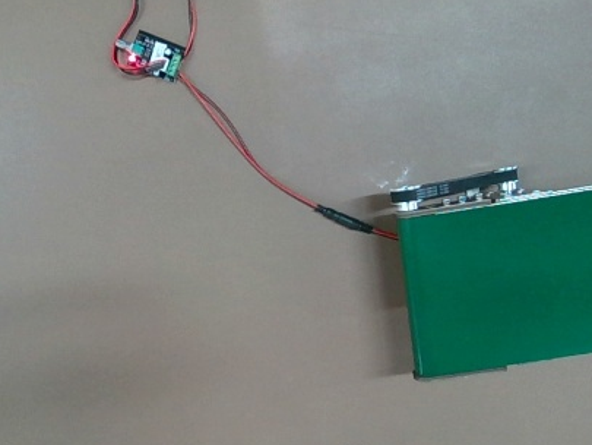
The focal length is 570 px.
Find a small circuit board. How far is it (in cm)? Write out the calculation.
Pixel: (152, 49)
Edge pixels: (132, 46), (178, 65)
Size in the image = √((178 - 132)² + (65 - 46)²) = 50 px
Actual size ≈ 4.8 cm
Depth = focal length · actual size / size in the image = 570 · 4.8 / 50 = 54.7 cm
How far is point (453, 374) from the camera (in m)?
0.515
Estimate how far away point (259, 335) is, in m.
0.593
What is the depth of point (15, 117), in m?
0.571
